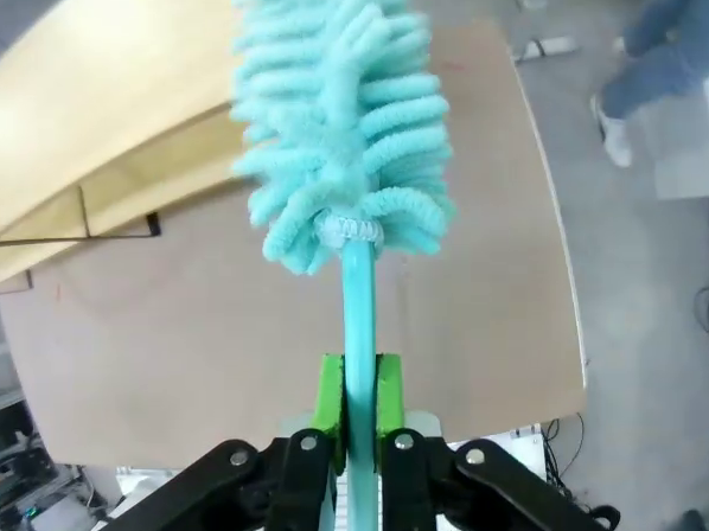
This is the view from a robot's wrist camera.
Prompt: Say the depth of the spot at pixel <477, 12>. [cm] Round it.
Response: 128

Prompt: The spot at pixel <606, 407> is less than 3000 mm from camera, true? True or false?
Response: True.

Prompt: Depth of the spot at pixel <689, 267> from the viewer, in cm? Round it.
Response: 125

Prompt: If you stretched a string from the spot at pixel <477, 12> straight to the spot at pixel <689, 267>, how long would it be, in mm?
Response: 1215

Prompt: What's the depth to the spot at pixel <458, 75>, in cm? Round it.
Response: 54

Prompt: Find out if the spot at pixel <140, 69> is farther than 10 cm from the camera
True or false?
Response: True.

